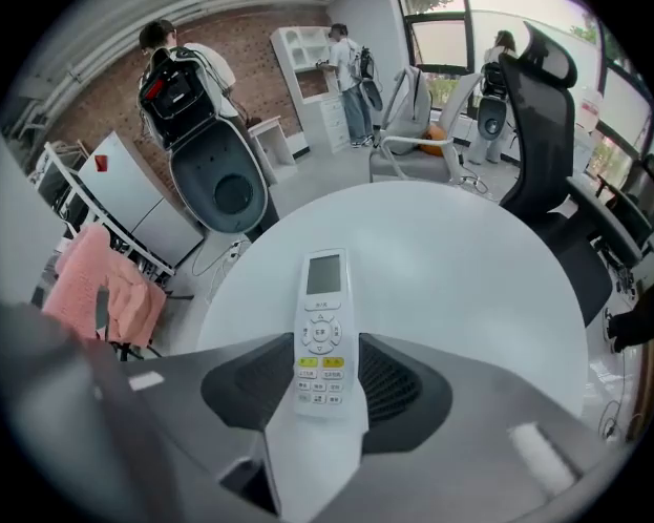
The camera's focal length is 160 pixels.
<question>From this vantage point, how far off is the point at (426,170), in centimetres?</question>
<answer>About 62.1 cm</answer>
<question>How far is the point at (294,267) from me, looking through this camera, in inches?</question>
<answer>About 7.4 in</answer>
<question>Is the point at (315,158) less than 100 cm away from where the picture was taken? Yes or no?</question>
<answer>No</answer>
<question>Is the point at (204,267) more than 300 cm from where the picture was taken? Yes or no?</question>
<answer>No</answer>
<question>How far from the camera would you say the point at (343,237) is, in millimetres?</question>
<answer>About 191 mm</answer>
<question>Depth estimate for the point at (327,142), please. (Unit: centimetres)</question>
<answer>About 195.3 cm</answer>
